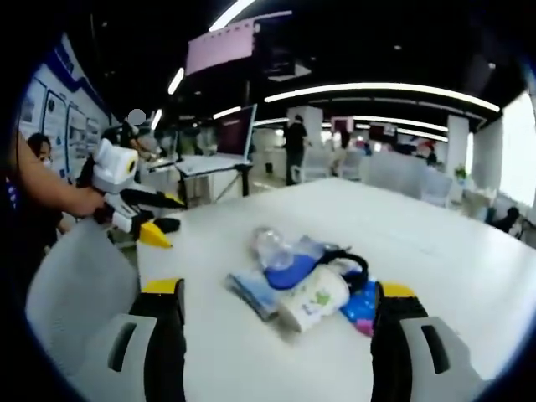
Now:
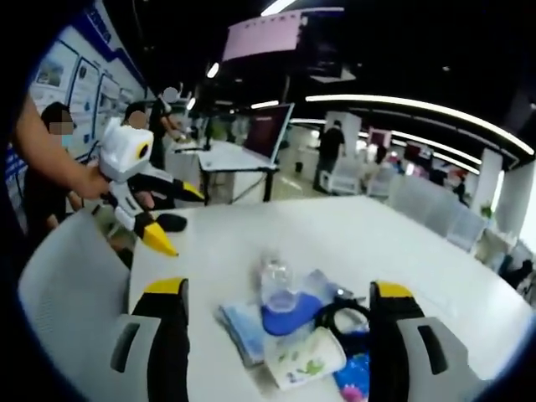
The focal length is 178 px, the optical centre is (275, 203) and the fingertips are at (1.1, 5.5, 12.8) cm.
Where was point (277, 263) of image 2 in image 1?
[269, 230]
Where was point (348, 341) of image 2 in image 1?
[347, 279]
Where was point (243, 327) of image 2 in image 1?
[253, 287]
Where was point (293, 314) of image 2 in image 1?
[293, 270]
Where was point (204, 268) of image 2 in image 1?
[205, 253]
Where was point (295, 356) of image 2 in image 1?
[303, 289]
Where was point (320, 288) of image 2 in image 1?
[310, 248]
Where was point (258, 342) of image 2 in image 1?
[269, 297]
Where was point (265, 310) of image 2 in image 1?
[267, 272]
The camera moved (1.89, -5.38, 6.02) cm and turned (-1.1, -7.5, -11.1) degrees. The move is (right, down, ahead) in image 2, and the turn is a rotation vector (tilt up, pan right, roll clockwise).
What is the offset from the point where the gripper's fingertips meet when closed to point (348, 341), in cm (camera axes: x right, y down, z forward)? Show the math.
In image 1: (347, 279)
Lens distortion: too large to triangulate
Estimated depth ≈ 17.7 cm
Right of the camera ≈ 10.2 cm
Down from the camera ≈ 19.2 cm
Offset = (right, down, depth) − fingertips = (10.2, 19.2, 17.7) − (1.1, 5.5, 12.8) = (9.1, 13.7, 4.9) cm
Between the fingers? no
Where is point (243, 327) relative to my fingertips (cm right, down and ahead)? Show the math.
In image 1: (253, 287)
Lens distortion: too large to triangulate
Estimated depth ≈ 20.4 cm
Right of the camera ≈ -4.6 cm
Down from the camera ≈ 17.5 cm
Offset = (right, down, depth) − fingertips = (-4.6, 17.5, 20.4) − (1.1, 5.5, 12.8) = (-5.7, 12.0, 7.6) cm
Between the fingers? no
